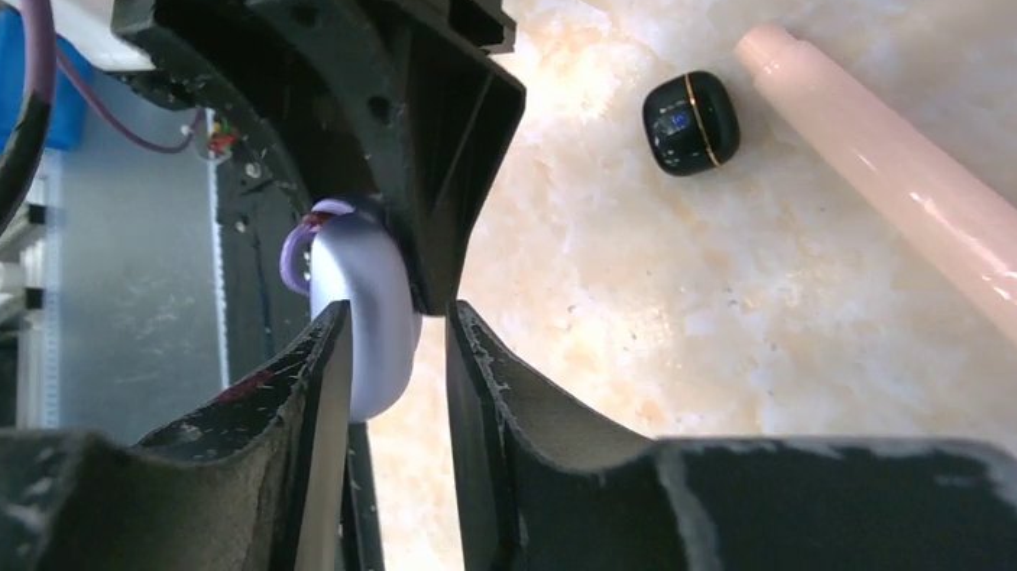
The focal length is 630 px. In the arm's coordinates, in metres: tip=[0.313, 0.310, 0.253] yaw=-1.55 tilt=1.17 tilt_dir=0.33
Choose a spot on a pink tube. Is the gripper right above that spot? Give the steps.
Pink tube: pixel (967, 230)
Where the gripper would land: (662, 338)
Error right in the image ≈ 0.129 m
Error up in the image ≈ 0.038 m
Image right, in the arm's axes = (cos(yaw), sin(yaw)) = (cos(-1.55), sin(-1.55)) = (0.021, -1.000)
Image up, in the arm's axes = (-sin(yaw), cos(yaw)) = (1.000, 0.021)
Move = error right * image right + error up * image up = 0.129 * (0.021, -1.000) + 0.038 * (1.000, 0.021) = (0.041, -0.128) m
New position = tip + move = (0.313, 0.310) + (0.041, -0.128) = (0.354, 0.182) m
Length of the move = sqrt(0.041^2 + (-0.128)^2) = 0.134 m
Lined up (within 0.02 m)? 0.134 >= 0.02, so no
